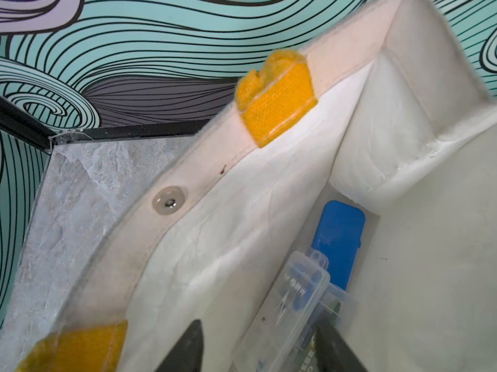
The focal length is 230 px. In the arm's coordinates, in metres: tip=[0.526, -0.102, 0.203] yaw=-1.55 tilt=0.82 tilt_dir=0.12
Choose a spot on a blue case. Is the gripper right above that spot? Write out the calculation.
Blue case: pixel (339, 236)
Spot straight below the gripper: (273, 304)
Error right in the picture: about 0.078 m
Error up in the picture: about 0.064 m
Picture right, in the arm's axes = (cos(yaw), sin(yaw)) = (cos(-1.55), sin(-1.55)) = (0.021, -1.000)
Picture up, in the arm's axes = (-sin(yaw), cos(yaw)) = (1.000, 0.021)
Move = error right * picture right + error up * picture up = 0.078 * (0.021, -1.000) + 0.064 * (1.000, 0.021) = (0.066, -0.077) m
Target = tip + move = (0.526, -0.102) + (0.066, -0.077) = (0.592, -0.179) m
Distance to move = sqrt(0.066^2 + (-0.077)^2) = 0.101 m
Lined up (within 0.02 m)? 0.101 >= 0.02, so no
